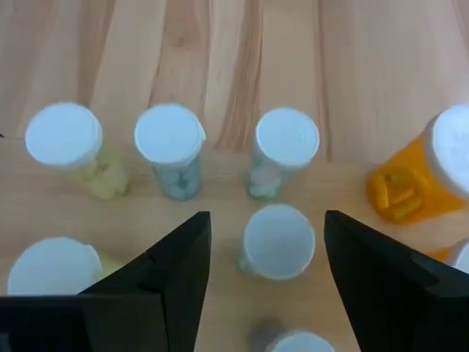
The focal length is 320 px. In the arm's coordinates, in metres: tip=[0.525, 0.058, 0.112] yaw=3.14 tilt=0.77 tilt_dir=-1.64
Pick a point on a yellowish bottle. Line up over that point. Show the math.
Yellowish bottle: pixel (67, 142)
Where the gripper would land: (273, 231)
Gap right in the picture ≈ -0.076 m
Gap up in the picture ≈ 0.032 m
Picture right, in the arm's axes = (cos(yaw), sin(yaw)) = (cos(3.14), sin(3.14)) = (-1.000, 0.002)
Picture up, in the arm's axes = (-sin(yaw), cos(yaw)) = (-0.002, -1.000)
Move = gap right · picture right + gap up · picture up = -0.076 · (-1.000, 0.002) + 0.032 · (-0.002, -1.000) = (0.076, -0.032) m
Goal = tip + move = (0.525, 0.058) + (0.076, -0.032) = (0.601, 0.026) m
Distance to move = √(0.076² + (-0.032)²) = 0.082 m
Lined up before moving (within 0.02 m)? 0.082 ≥ 0.02, so no
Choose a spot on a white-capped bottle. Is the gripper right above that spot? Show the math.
White-capped bottle: pixel (278, 241)
Where the gripper would land: (273, 231)
Gap right in the picture ≈ 0.002 m
Gap up in the picture ≈ -0.003 m
Picture right, in the arm's axes = (cos(yaw), sin(yaw)) = (cos(3.14), sin(3.14)) = (-1.000, 0.002)
Picture up, in the arm's axes = (-sin(yaw), cos(yaw)) = (-0.002, -1.000)
Move = gap right · picture right + gap up · picture up = 0.002 · (-1.000, 0.002) + (-0.003) · (-0.002, -1.000) = (-0.002, 0.003) m
Goal = tip + move = (0.525, 0.058) + (-0.002, 0.003) = (0.523, 0.061) m
Distance to move = √((-0.002)² + 0.003²) = 0.004 m
Lined up (within 0.02 m)? 0.004 < 0.02, so yes
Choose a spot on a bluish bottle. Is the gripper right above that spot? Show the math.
Bluish bottle: pixel (170, 142)
Where the gripper would land: (273, 231)
Gap right in the picture ≈ -0.039 m
Gap up in the picture ≈ 0.034 m
Picture right, in the arm's axes = (cos(yaw), sin(yaw)) = (cos(3.14), sin(3.14)) = (-1.000, 0.002)
Picture up, in the arm's axes = (-sin(yaw), cos(yaw)) = (-0.002, -1.000)
Move = gap right · picture right + gap up · picture up = -0.039 · (-1.000, 0.002) + 0.034 · (-0.002, -1.000) = (0.039, -0.034) m
Goal = tip + move = (0.525, 0.058) + (0.039, -0.034) = (0.564, 0.024) m
Distance to move = √(0.039² + (-0.034)²) = 0.052 m
Lined up (within 0.02 m)? 0.052 ≥ 0.02, so no
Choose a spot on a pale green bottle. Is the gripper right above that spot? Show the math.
Pale green bottle: pixel (284, 142)
Where the gripper would land: (273, 231)
Gap right in the picture ≈ 0.006 m
Gap up in the picture ≈ 0.036 m
Picture right, in the arm's axes = (cos(yaw), sin(yaw)) = (cos(3.14), sin(3.14)) = (-1.000, 0.002)
Picture up, in the arm's axes = (-sin(yaw), cos(yaw)) = (-0.002, -1.000)
Move = gap right · picture right + gap up · picture up = 0.006 · (-1.000, 0.002) + 0.036 · (-0.002, -1.000) = (-0.006, -0.036) m
Goal = tip + move = (0.525, 0.058) + (-0.006, -0.036) = (0.519, 0.022) m
Distance to move = √((-0.006)² + (-0.036)²) = 0.036 m
Lined up (within 0.02 m)? 0.036 ≥ 0.02, so no
